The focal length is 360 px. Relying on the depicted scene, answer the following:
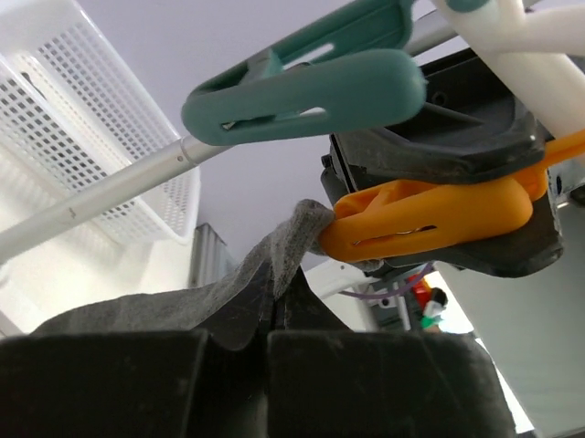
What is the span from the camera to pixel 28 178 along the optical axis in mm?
438

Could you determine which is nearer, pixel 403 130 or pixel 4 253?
pixel 403 130

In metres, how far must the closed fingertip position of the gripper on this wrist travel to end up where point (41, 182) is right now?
0.449

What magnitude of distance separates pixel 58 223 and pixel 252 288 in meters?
0.271

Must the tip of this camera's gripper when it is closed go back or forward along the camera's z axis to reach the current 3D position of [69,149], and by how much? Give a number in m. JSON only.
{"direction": "forward", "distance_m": 0.269}

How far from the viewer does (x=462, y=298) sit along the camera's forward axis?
2.959m

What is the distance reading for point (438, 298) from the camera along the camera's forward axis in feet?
9.357

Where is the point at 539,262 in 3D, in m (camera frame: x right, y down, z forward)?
(0.049, 0.008, 0.071)

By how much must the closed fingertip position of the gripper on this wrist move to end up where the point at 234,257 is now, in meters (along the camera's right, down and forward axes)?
(-0.157, 0.074, 0.810)

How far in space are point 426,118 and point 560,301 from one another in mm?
3327

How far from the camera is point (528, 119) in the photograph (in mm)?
80

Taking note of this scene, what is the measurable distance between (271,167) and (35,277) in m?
0.519

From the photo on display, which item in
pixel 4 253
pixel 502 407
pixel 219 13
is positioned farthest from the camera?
pixel 219 13

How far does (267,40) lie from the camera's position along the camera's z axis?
65.3cm

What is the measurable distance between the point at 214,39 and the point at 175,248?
1.300 feet

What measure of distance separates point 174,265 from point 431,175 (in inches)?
25.67

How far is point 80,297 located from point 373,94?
0.474 meters

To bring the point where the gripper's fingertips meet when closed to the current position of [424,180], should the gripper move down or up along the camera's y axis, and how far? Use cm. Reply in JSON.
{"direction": "up", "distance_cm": 2.7}

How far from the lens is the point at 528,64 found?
75 mm

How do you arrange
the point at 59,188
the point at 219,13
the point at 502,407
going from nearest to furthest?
the point at 502,407
the point at 59,188
the point at 219,13

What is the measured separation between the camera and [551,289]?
276.5 cm

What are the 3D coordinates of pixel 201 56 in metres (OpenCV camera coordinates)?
(-0.173, -0.310, 0.655)

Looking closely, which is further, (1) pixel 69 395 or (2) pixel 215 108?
(2) pixel 215 108

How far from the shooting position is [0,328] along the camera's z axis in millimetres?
334

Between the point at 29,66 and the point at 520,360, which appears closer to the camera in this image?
the point at 29,66

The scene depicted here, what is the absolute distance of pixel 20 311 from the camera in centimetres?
35.6

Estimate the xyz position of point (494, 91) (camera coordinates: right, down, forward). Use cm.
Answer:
(7.2, -4.8, 12.8)
